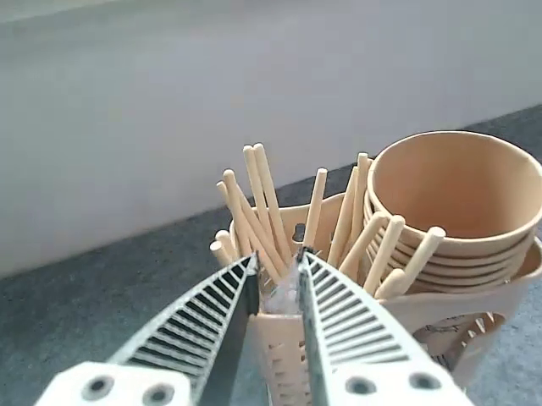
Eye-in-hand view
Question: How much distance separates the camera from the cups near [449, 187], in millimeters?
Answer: That's 210 mm.

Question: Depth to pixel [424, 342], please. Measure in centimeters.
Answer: Depth: 21.8 cm.

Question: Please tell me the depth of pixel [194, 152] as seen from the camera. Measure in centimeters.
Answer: 41.7 cm.

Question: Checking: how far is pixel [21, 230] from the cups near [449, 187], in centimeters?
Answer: Estimated: 40.0 cm.

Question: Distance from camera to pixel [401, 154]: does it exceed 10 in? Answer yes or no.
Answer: No

